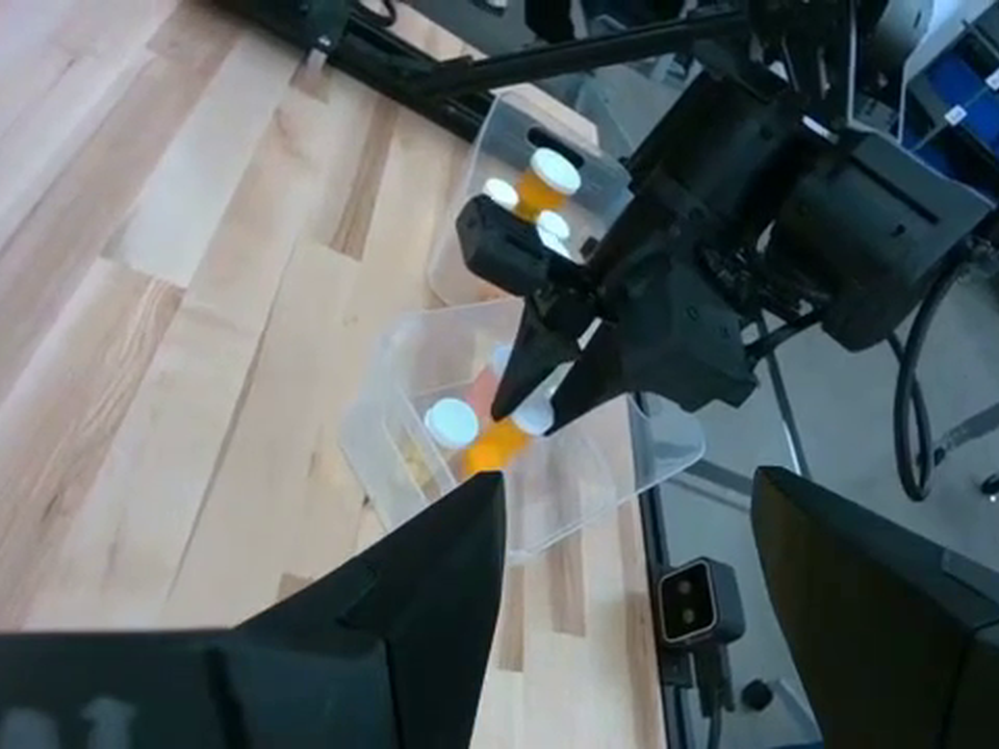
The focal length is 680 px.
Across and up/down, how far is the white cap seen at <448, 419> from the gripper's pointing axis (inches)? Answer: 2.8 to the left, 3.2 down
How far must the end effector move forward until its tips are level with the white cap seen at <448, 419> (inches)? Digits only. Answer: 8.7
